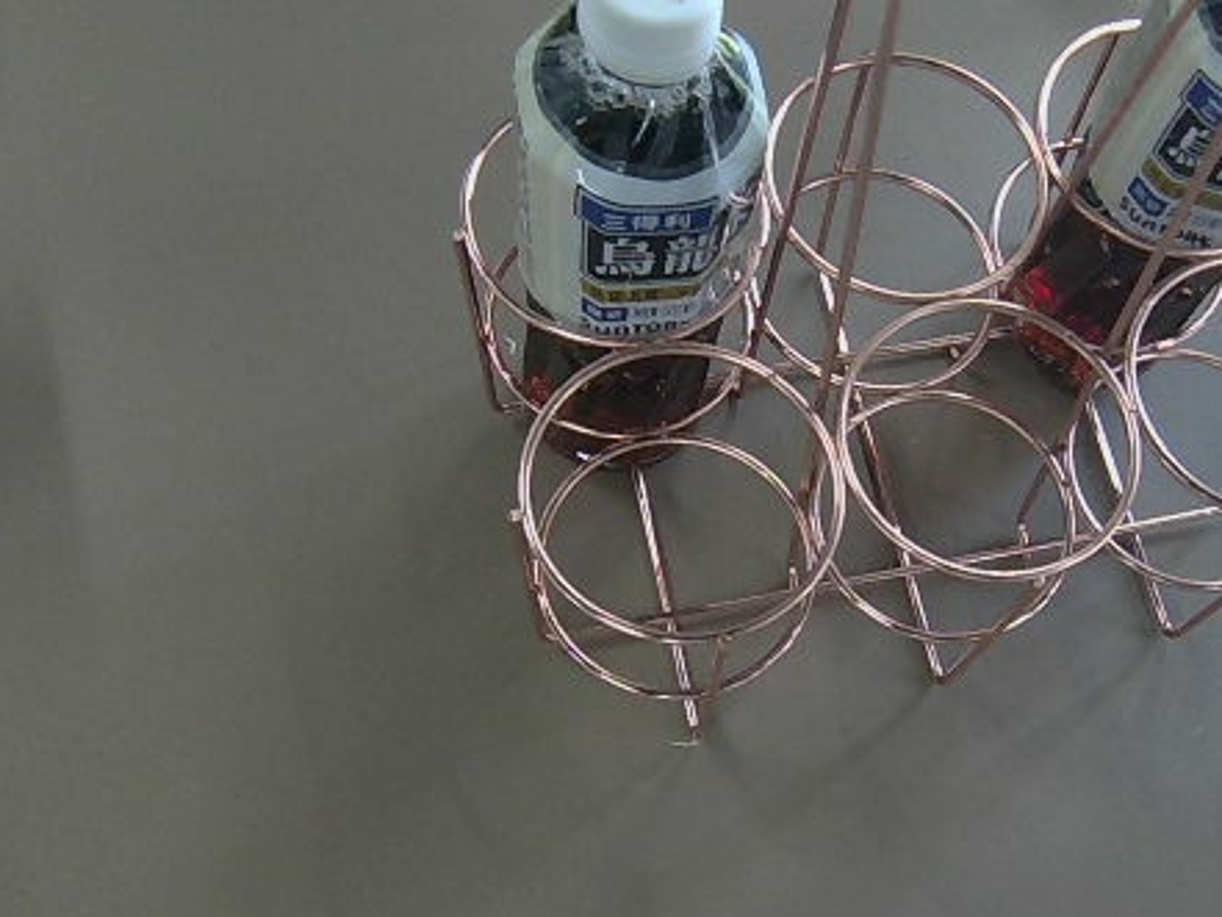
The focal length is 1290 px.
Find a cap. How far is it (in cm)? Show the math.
Position in the image: (652, 9)
Endpoints: (577, 19), (721, 19)
Size in pixels = 721 − 577 = 144 px
Physical size ≈ 3.0 cm
Depth = focal length × physical size / size in pixels = 1290 × 3.0 / 144 = 26.9 cm
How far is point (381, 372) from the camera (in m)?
0.47
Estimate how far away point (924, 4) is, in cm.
55.1
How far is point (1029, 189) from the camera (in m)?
0.52
